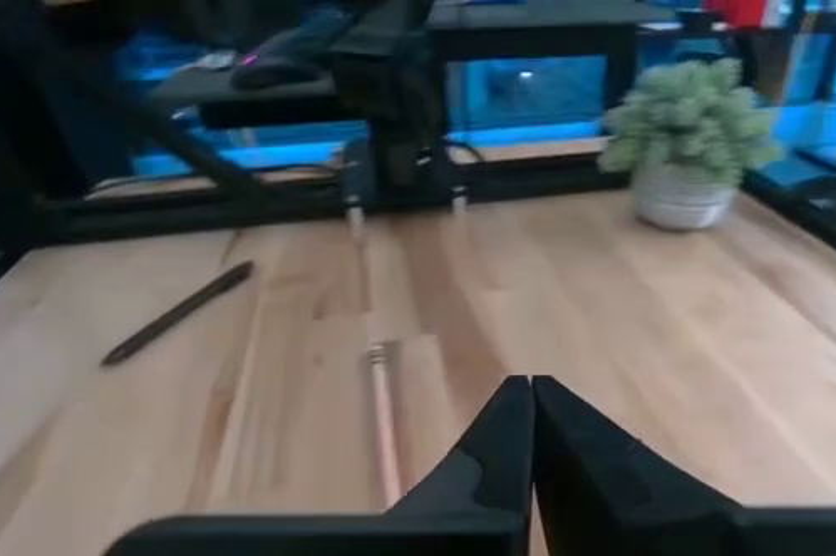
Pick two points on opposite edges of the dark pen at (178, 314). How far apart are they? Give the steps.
True size ≈ 13.6 cm
Endpoints: (103, 364), (252, 265)
Size in pixels = √((252 - 103)² + (364 - 265)²) = 179 px
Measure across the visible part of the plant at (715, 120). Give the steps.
True size ≈ 13.1 cm
Endpoints: (615, 108), (771, 127)
Size in pixels = √((771 - 615)² + (127 - 108)²) = 157 px
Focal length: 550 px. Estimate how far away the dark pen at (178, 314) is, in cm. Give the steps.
Depth = focal length × true size / size in pixels = 550 × 13.6 / 179 = 41.8 cm
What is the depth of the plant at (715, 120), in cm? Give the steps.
Depth = focal length × true size / size in pixels = 550 × 13.1 / 157 = 45.9 cm
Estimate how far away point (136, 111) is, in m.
0.47
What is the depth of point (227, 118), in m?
0.80
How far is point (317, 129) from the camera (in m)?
0.81
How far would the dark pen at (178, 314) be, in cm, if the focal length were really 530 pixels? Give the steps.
Depth = focal length × true size / size in pixels = 530 × 13.6 / 179 = 40.3 cm
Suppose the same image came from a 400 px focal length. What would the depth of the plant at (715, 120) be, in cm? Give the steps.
Depth = focal length × true size / size in pixels = 400 × 13.1 / 157 = 33.4 cm
